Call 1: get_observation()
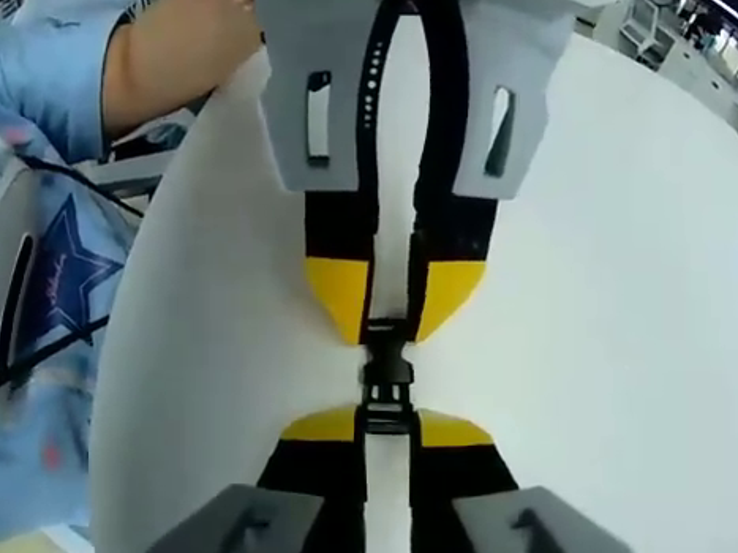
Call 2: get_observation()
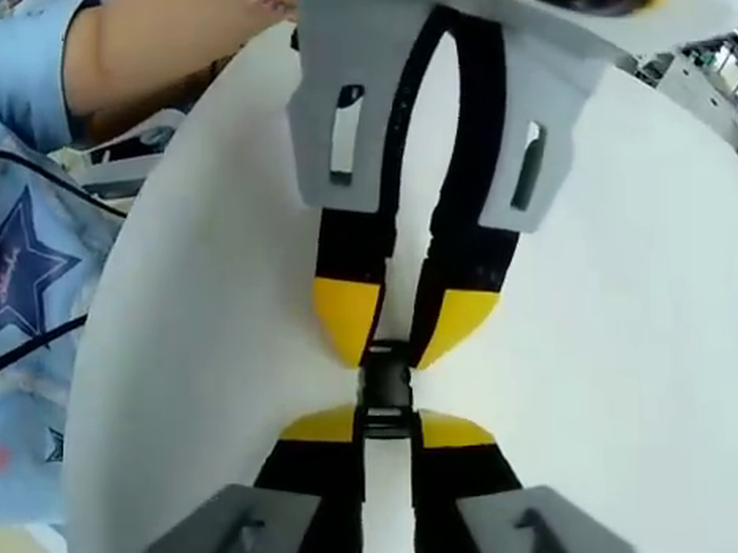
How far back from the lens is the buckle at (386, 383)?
0.124 m
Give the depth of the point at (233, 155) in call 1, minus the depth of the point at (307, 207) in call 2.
0.027 m
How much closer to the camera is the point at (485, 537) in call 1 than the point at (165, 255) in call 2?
0.100 m
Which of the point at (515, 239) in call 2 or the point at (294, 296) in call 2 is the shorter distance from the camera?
the point at (515, 239) in call 2
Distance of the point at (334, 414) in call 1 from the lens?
0.101 m
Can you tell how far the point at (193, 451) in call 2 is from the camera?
0.105 m
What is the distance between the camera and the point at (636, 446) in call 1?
0.119 m
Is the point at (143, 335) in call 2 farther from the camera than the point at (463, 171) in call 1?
yep
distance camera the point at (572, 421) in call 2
0.121 m
